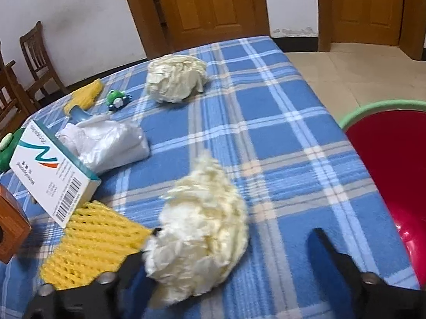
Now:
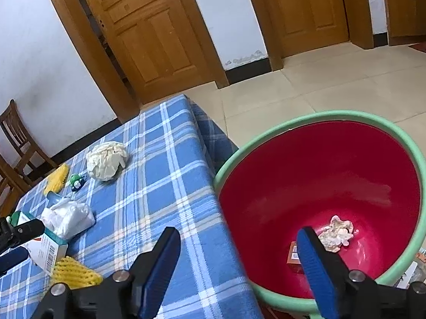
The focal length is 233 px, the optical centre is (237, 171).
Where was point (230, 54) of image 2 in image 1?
[280, 23]
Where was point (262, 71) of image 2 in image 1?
[308, 48]
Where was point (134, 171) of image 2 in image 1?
[217, 98]
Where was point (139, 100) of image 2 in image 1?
[172, 46]
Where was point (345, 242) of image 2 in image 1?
hidden
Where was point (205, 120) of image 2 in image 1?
hidden
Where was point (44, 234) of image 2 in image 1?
[66, 159]
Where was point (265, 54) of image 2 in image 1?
[315, 33]
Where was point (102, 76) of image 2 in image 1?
[142, 13]
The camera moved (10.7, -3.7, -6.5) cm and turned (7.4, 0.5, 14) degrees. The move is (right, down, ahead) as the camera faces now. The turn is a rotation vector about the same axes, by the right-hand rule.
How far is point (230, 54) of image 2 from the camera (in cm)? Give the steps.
Same point in image 1: (280, 23)
Lens distortion: too large to triangulate
Depth by eye: about 156.5 cm
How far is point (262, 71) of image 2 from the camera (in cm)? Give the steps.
Same point in image 1: (308, 48)
Lens distortion: too large to triangulate
Depth by eye: about 167.8 cm
